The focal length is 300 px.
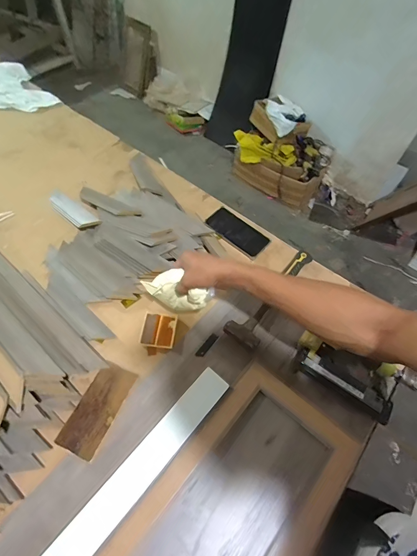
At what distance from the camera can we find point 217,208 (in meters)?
0.775

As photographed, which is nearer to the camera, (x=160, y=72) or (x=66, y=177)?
(x=66, y=177)

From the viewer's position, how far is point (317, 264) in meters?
0.698

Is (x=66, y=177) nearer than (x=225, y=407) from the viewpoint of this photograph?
No

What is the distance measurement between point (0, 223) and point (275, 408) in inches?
30.39

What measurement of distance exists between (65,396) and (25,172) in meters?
0.672

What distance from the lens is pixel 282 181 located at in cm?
181.7

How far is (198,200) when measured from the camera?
0.803 meters

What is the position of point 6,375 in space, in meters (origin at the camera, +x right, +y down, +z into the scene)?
(-0.332, 0.160, 0.494)

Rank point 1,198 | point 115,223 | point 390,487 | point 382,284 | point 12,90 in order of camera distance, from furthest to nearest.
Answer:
point 382,284
point 390,487
point 12,90
point 1,198
point 115,223

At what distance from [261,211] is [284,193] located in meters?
0.185

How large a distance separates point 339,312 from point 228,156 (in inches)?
78.27

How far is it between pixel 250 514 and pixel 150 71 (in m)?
2.855

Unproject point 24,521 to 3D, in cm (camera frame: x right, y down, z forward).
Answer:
(-27.6, 36.5, 44.8)

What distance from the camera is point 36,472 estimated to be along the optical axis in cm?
48.1

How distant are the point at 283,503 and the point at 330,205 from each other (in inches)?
73.44

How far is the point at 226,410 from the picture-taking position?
0.527 meters

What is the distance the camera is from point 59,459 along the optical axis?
49.6cm

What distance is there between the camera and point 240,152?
6.130 feet

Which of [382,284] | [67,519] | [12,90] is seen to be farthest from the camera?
[382,284]

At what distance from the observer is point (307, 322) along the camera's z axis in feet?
1.398

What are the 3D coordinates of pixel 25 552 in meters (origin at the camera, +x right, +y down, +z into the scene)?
(-0.264, 0.397, 0.432)

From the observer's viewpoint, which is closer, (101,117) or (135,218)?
(135,218)
